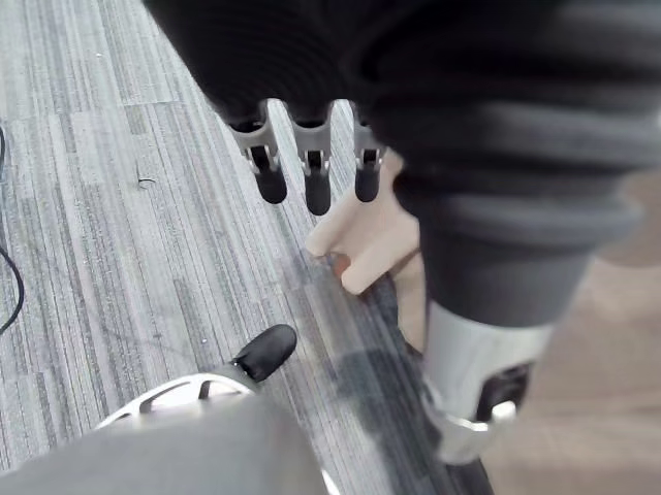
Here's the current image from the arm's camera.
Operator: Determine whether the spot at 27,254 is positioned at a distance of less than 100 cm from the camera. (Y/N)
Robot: Y
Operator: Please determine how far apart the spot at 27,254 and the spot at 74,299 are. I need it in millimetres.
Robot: 117
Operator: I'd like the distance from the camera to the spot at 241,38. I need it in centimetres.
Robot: 6.3
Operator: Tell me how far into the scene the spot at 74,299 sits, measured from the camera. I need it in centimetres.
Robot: 54.1
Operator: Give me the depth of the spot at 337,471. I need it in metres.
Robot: 0.563
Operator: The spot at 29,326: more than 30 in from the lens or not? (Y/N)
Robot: N
